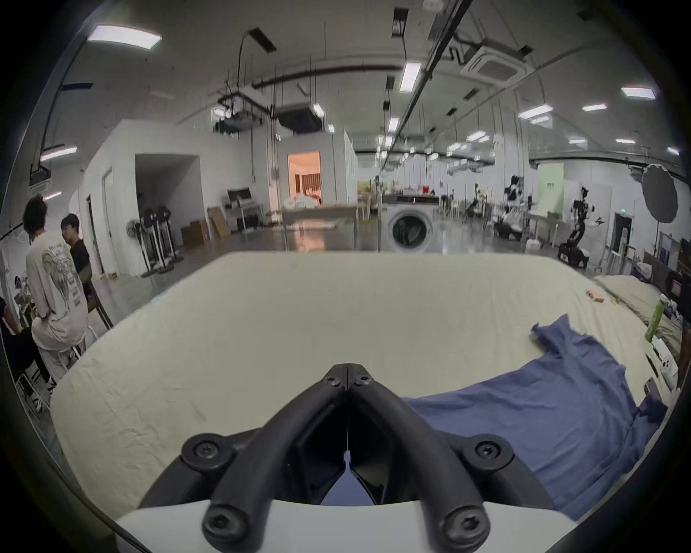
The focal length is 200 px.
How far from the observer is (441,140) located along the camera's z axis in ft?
21.620

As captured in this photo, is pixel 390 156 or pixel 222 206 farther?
pixel 390 156

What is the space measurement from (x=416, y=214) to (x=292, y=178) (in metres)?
6.097

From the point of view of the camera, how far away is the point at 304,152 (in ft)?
19.536

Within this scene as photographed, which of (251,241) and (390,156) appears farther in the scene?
(390,156)

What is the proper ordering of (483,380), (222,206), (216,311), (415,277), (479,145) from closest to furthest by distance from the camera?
(483,380), (216,311), (415,277), (222,206), (479,145)

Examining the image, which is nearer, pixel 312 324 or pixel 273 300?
pixel 312 324

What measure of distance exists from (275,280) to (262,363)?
0.385 meters

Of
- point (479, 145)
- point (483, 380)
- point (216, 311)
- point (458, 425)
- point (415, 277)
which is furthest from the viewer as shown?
point (479, 145)

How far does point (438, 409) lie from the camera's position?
0.769 feet

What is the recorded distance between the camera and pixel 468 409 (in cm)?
22.3

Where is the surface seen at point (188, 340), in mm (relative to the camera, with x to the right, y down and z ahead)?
(-368, 149, 367)

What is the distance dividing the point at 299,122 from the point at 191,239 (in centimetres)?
445.5

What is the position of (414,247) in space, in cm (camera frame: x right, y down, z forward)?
(71.6, -31.0, 203.7)

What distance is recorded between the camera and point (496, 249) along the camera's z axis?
3065 millimetres

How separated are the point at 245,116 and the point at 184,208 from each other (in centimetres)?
302.2

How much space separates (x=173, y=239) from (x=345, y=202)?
18.467 ft

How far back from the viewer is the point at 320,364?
13.19 inches

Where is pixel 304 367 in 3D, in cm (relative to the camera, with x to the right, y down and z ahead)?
(-7.3, 15.7, 32.9)

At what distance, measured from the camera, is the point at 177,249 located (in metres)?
4.153

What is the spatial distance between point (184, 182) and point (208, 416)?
6.161 m

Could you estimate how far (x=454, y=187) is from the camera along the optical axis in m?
6.859

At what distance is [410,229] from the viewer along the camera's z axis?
2.213m
